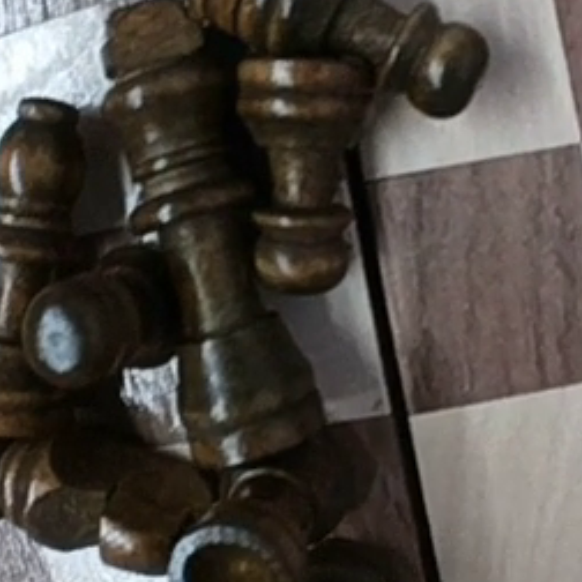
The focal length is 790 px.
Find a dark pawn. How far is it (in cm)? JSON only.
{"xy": [303, 109], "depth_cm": 8.3}
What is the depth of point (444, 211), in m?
0.099
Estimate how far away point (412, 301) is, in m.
0.100
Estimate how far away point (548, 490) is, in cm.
10.2
